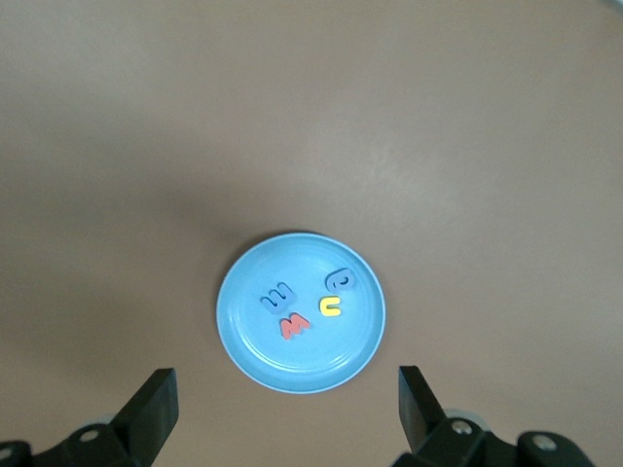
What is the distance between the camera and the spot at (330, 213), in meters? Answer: ~0.439 m
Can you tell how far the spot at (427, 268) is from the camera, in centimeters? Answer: ~45.0 cm
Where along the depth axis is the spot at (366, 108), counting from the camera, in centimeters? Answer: ~41.9 cm
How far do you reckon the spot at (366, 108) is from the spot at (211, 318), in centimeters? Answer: ~30.7 cm
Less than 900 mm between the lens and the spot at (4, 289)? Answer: yes
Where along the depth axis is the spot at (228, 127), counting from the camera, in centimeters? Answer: ~42.1 cm
